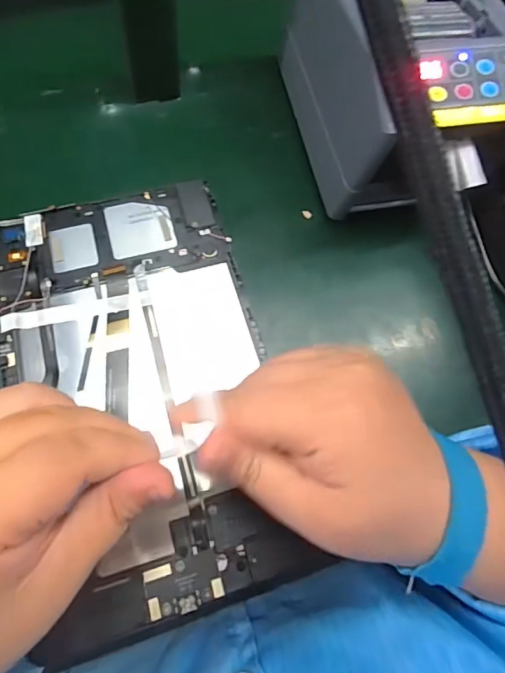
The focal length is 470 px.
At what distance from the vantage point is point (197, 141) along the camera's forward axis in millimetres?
387

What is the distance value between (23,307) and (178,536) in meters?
0.154

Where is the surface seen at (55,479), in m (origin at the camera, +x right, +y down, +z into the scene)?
(-0.061, 0.042, 0.150)

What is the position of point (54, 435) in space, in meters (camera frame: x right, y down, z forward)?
(-0.067, 0.031, 0.160)

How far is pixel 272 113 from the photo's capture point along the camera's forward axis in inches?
15.81

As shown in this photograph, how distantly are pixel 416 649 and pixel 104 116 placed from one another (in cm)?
40.7

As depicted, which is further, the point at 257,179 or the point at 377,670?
the point at 257,179

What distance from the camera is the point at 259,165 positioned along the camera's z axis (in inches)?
15.29

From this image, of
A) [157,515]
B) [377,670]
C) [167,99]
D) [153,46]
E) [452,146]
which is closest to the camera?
[377,670]

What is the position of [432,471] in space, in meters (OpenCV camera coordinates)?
(0.067, 0.048, 0.192)

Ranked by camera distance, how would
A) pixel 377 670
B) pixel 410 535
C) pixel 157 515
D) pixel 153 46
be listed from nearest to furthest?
pixel 410 535 → pixel 377 670 → pixel 157 515 → pixel 153 46

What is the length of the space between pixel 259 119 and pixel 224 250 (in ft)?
0.568

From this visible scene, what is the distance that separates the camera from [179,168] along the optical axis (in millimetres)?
378

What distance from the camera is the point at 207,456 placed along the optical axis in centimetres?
17.8

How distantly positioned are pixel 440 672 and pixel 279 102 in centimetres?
39.8

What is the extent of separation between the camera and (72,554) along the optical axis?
0.167 meters

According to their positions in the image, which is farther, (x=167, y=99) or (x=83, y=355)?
(x=167, y=99)

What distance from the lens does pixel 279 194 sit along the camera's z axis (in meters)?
0.382

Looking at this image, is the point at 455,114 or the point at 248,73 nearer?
the point at 455,114

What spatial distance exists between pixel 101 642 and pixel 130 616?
0.051ft

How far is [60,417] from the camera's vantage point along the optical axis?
6.60 inches

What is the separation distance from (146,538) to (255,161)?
293 mm

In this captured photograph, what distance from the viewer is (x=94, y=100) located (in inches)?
15.04
